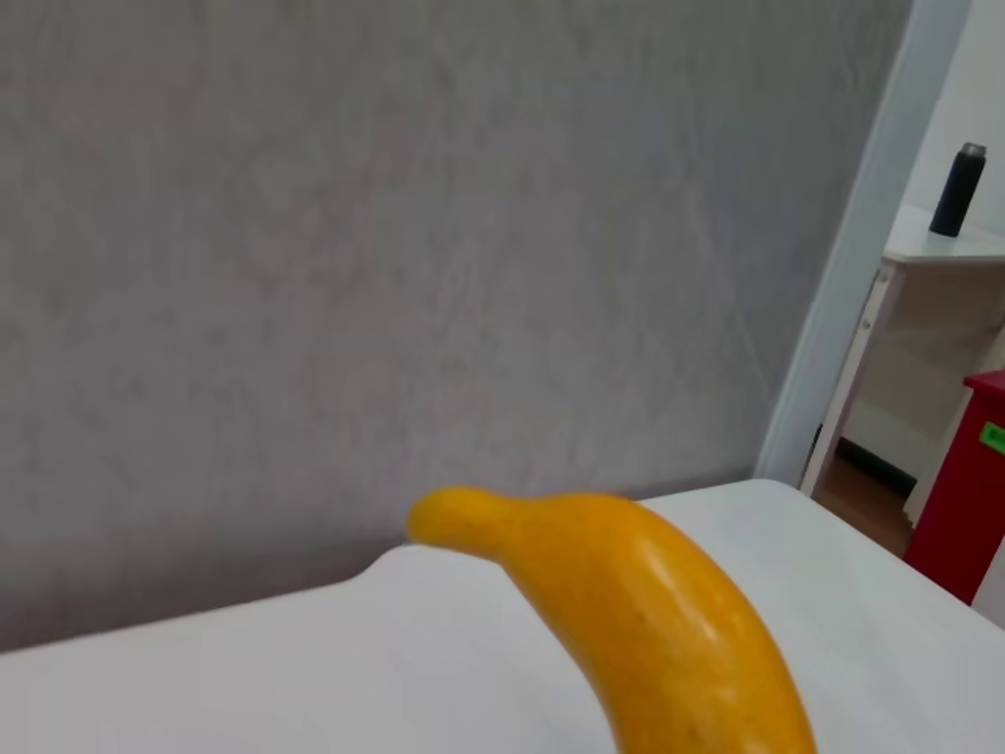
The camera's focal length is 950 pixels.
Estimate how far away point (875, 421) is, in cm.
269.5
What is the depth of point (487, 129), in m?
0.560
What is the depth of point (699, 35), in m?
0.613
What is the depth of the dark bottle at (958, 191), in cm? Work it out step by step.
Physical size ≈ 20.3 cm
Endpoints: (943, 234), (975, 144)
Size in the image = √((975 − 943)² + (234 − 144)²) = 96 px
Distance from the camera = focal length × physical size ÷ size in the image = 950 × 20.3 ÷ 96 = 200.9 cm
